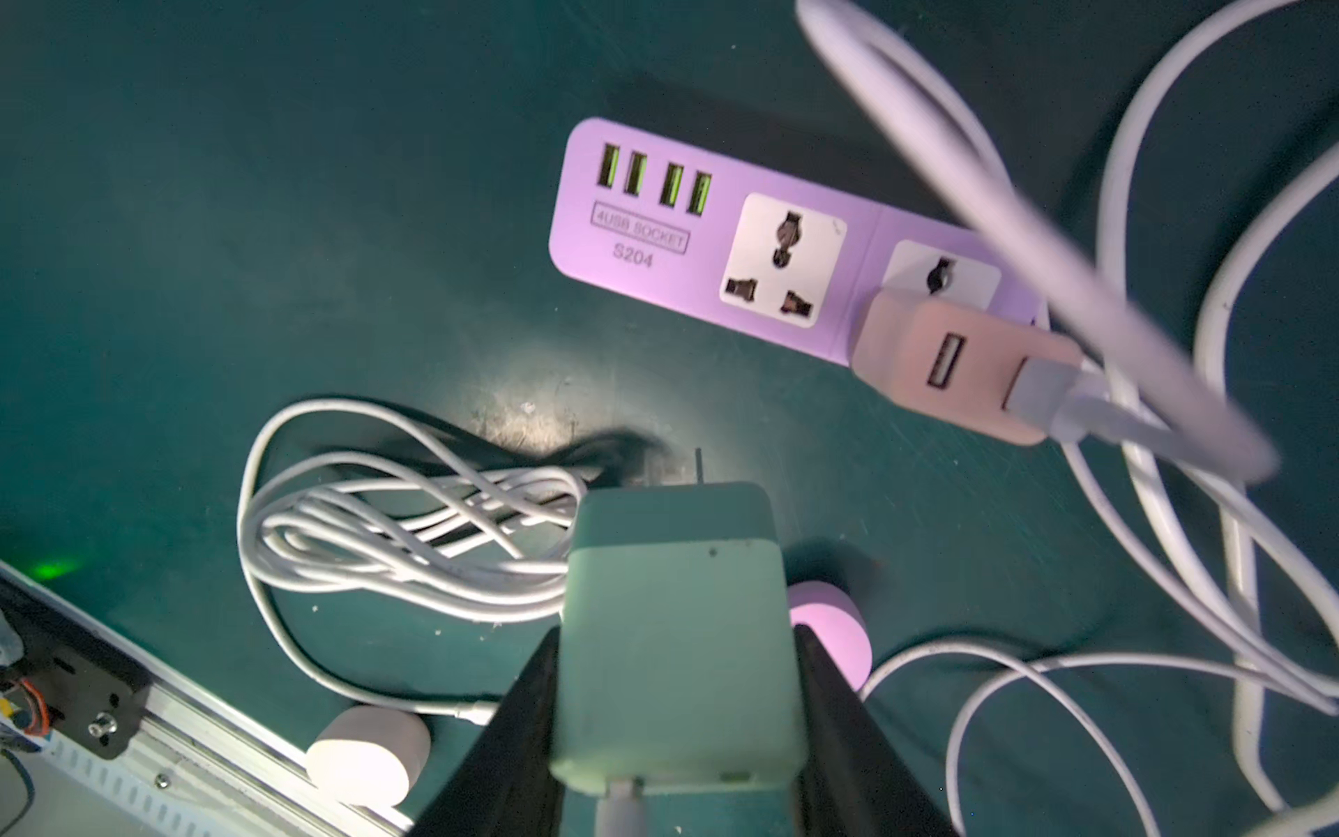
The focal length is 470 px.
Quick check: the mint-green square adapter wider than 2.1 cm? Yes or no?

Yes

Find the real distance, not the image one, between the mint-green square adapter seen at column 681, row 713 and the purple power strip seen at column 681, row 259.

12.5 cm

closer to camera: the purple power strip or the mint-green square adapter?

The mint-green square adapter

